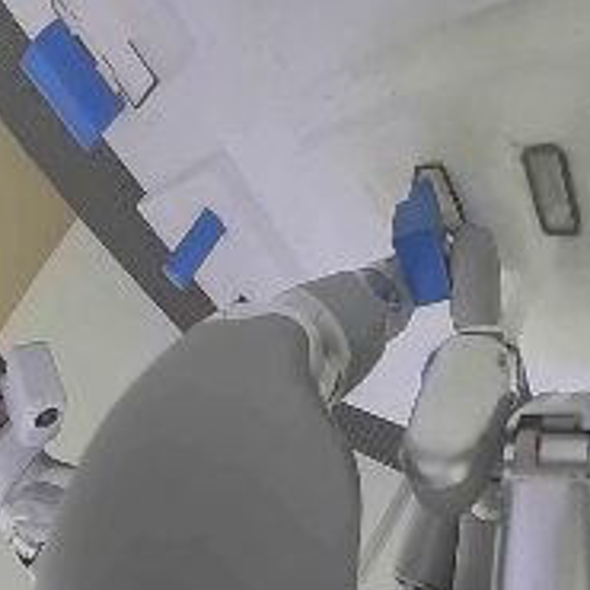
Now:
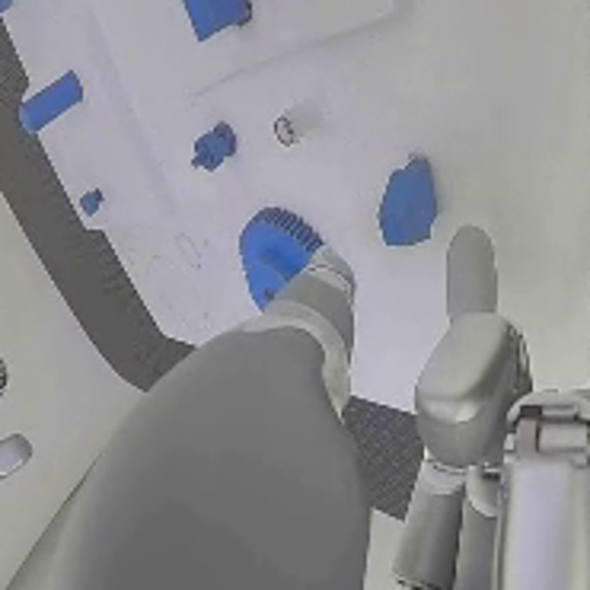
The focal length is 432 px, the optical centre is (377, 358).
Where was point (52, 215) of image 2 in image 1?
[170, 276]
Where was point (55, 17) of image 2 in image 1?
[171, 142]
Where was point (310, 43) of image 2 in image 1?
[537, 264]
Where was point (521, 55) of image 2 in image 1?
out of view
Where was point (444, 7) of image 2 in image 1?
out of view
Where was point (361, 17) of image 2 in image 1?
out of view
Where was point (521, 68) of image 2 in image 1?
out of view
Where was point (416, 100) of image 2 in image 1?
out of view
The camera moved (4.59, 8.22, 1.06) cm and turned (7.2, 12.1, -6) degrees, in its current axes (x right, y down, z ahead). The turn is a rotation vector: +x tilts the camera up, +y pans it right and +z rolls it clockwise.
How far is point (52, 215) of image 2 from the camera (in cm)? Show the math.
Same point in image 1: (170, 276)
Lens distortion: too large to triangulate
Depth: about 40.7 cm
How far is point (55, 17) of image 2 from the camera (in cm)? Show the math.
Same point in image 1: (171, 142)
Lens distortion: too large to triangulate
Depth: about 19.0 cm
